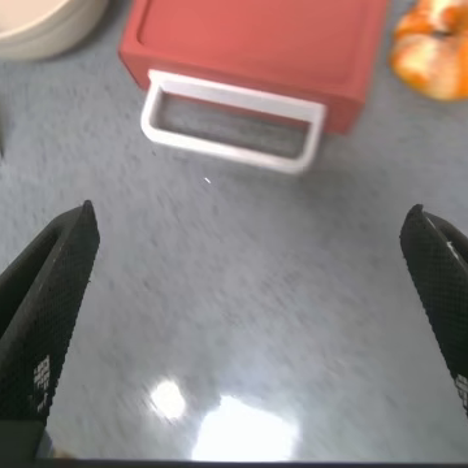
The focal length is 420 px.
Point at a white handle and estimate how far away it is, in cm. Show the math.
Pixel: (267, 103)
Edge pixels: (144, 105), (319, 141)
Apparent span = √((319 - 144)² + (141 - 105)²) = 179 px
Actual span ≈ 15.1 cm
Distance from the camera = focal length · actual span / apparent span = 420 · 15.1 / 179 = 35.4 cm
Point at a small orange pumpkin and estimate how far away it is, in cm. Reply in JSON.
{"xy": [460, 53], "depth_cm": 34.2}
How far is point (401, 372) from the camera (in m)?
0.355
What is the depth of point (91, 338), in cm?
39.0
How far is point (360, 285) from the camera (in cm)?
36.7
